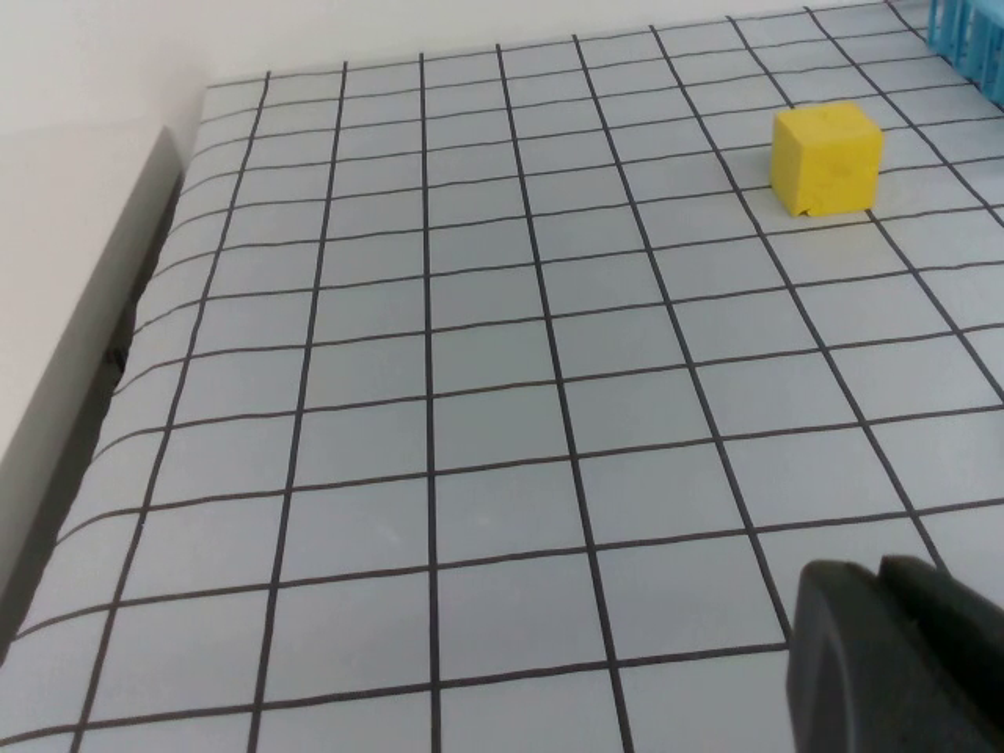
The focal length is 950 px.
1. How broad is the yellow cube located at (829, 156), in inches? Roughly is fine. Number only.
2
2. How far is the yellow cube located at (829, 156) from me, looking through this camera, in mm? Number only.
423
